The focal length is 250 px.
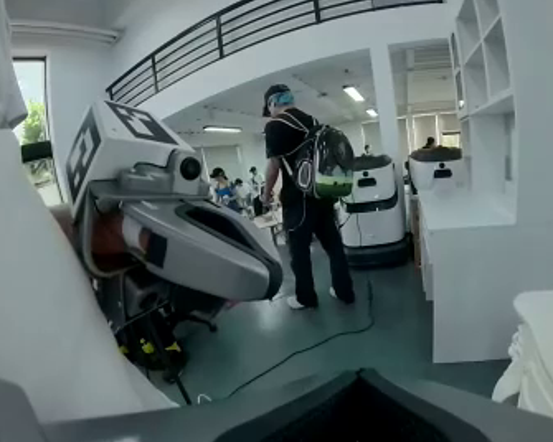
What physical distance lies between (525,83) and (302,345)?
5.934 ft

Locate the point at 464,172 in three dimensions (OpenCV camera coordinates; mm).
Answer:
(1597, -487, 1760)

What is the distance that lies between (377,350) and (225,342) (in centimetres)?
112.9

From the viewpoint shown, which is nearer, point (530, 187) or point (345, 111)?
point (530, 187)

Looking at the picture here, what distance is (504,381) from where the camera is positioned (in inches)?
14.20

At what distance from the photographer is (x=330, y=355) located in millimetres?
1352

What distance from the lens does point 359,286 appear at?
2047 millimetres

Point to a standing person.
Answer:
[306, 210]

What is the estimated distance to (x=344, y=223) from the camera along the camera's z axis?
2410mm

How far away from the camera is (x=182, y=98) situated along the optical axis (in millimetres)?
4210

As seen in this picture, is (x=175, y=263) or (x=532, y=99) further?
(x=532, y=99)

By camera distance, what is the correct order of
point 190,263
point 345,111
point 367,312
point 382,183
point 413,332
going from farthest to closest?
point 345,111
point 382,183
point 367,312
point 413,332
point 190,263

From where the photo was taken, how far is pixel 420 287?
1.710 metres

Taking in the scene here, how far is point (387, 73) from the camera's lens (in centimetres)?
255.6

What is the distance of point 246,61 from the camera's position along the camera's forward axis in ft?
11.375

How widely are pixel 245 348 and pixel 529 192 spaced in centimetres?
188.0

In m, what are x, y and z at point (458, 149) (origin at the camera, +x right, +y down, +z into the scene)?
(1.563, -0.710, 1.813)

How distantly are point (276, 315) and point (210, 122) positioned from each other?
4522 millimetres
